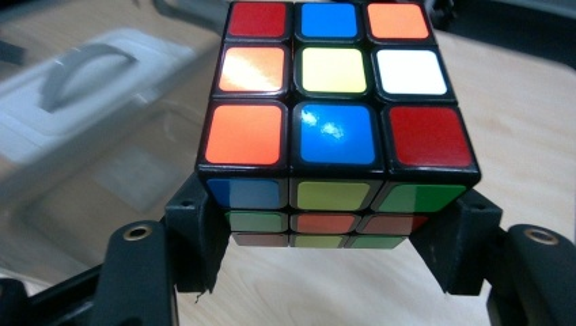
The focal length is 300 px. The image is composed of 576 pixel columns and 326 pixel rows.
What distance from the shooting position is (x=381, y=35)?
7.7cm

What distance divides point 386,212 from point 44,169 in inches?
13.11

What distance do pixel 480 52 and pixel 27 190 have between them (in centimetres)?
57.9

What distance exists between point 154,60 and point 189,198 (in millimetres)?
399

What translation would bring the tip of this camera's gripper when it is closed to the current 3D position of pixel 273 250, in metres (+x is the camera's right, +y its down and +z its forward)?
(-0.020, 0.063, 0.123)

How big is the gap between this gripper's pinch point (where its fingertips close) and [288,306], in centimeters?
13.6

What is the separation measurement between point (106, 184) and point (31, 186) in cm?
6.7

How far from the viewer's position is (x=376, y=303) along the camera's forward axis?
0.211 meters

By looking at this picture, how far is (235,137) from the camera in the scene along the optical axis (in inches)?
2.52

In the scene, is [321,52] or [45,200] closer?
[321,52]

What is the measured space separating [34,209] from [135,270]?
10.87 inches

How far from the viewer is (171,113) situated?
13.25 inches

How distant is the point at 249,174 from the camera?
6.1 centimetres

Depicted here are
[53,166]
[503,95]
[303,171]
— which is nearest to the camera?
[303,171]

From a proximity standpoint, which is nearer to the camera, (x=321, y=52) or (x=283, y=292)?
(x=321, y=52)

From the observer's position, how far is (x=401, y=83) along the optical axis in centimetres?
6.9

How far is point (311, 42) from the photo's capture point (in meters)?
0.077

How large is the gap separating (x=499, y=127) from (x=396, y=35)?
0.329 m

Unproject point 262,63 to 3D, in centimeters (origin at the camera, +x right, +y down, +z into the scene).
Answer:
(-0.6, -2.5, 7.4)

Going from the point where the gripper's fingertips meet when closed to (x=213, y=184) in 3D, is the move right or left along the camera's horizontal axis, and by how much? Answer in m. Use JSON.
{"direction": "left", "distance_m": 0.025}

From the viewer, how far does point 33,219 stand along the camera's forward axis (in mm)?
249

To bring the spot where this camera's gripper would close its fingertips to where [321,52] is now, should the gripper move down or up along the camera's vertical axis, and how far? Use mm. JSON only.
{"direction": "up", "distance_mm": 35}

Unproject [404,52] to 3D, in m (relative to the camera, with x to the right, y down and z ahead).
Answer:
(0.029, -0.028, 0.074)

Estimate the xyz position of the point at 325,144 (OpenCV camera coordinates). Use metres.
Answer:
(0.008, -0.004, 0.063)

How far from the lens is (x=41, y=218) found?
25.0 centimetres

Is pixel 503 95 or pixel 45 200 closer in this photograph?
pixel 45 200

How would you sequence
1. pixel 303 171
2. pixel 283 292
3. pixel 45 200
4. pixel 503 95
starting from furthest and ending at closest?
pixel 503 95
pixel 45 200
pixel 283 292
pixel 303 171
